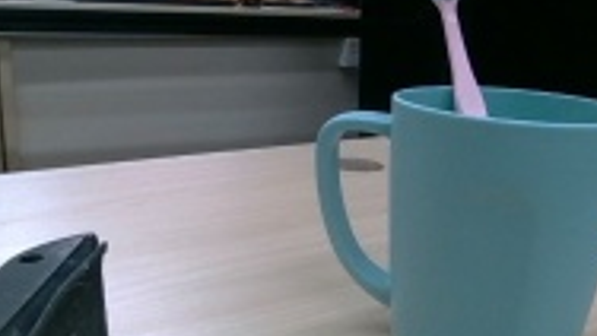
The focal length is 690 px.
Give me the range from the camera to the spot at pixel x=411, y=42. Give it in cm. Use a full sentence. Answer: Along the camera's viewing axis, the spot at pixel x=411, y=42 is 152.5 centimetres out.
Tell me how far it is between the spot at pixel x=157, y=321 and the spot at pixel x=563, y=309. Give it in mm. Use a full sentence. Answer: Taking depth into account, the spot at pixel x=157, y=321 and the spot at pixel x=563, y=309 are 161 millimetres apart.
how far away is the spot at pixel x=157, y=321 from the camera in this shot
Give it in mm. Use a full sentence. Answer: The spot at pixel x=157, y=321 is at a depth of 287 millimetres.
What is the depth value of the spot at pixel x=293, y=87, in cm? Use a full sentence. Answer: The distance between the lens and the spot at pixel x=293, y=87 is 186.5 centimetres.
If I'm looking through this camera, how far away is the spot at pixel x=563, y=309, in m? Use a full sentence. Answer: From the viewpoint of this photo, the spot at pixel x=563, y=309 is 0.236 metres away.
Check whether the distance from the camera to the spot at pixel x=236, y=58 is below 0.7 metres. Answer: Nope.
